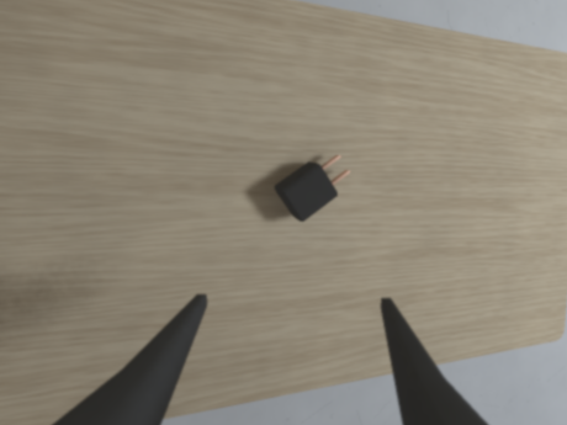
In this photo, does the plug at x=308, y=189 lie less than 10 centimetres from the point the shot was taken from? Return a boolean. False
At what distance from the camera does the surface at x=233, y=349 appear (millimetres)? Roughly 261 millimetres from the viewpoint.
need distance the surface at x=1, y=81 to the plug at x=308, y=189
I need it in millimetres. About 176 millimetres.
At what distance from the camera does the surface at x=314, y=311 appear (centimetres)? About 27.2 centimetres from the camera.
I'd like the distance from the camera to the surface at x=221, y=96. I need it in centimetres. Its depth is about 22.5 centimetres.
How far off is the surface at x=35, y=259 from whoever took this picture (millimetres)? That's 219 millimetres.
